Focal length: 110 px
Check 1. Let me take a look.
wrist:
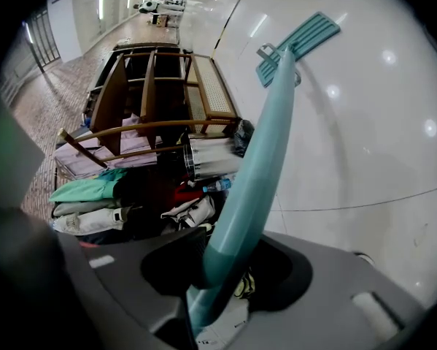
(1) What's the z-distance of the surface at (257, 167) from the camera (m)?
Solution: About 0.073 m.
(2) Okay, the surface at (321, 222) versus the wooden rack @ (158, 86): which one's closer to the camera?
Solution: The surface at (321, 222).
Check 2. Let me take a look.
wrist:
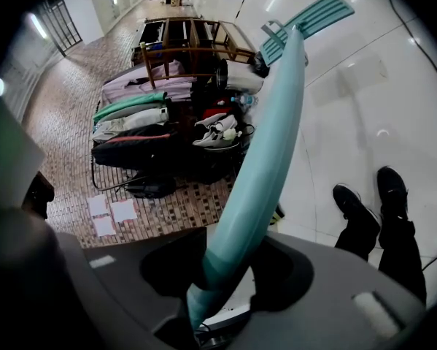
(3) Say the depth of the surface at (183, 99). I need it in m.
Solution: About 0.969 m.
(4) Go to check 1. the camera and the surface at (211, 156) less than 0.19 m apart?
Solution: No.
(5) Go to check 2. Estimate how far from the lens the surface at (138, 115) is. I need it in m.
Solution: About 0.574 m.
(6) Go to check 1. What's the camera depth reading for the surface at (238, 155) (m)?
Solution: About 0.522 m.
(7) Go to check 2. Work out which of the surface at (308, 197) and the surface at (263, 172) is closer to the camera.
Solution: The surface at (263, 172).
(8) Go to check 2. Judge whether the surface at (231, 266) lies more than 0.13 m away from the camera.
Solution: No.
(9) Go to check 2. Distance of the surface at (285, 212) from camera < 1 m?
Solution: Yes.
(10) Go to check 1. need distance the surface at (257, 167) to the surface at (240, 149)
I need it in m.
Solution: About 0.388 m.
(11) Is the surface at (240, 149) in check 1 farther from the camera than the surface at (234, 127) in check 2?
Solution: No.
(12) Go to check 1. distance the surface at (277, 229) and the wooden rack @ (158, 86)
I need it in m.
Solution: About 1.277 m.
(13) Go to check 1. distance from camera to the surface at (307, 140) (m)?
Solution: About 0.265 m.
